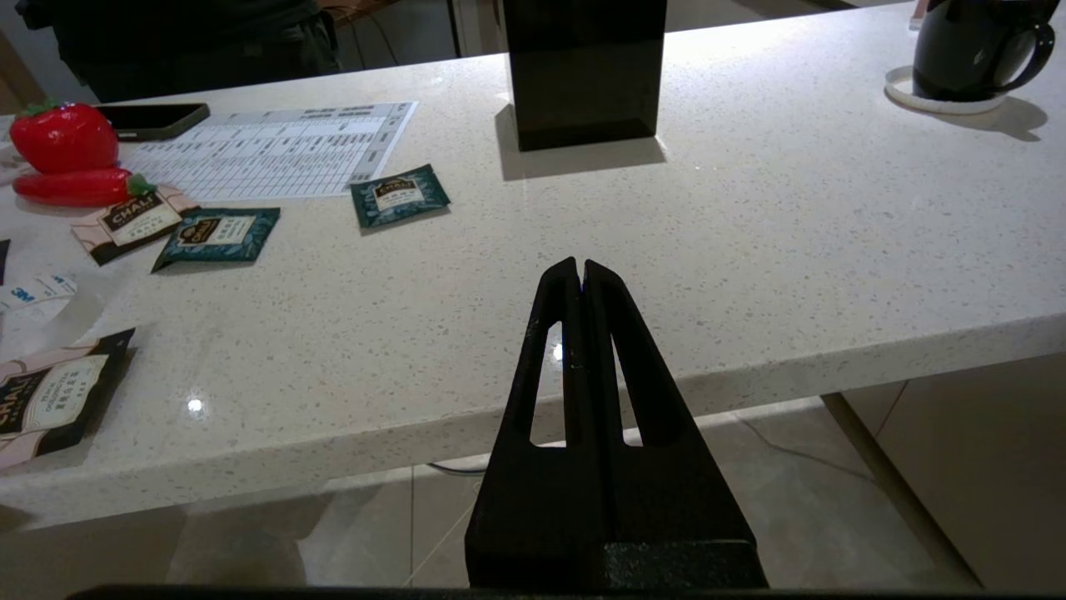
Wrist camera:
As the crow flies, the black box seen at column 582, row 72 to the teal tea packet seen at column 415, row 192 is 178 millimetres.
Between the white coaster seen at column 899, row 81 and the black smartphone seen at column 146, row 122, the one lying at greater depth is the black smartphone.
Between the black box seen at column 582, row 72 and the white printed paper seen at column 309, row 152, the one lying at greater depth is the white printed paper.
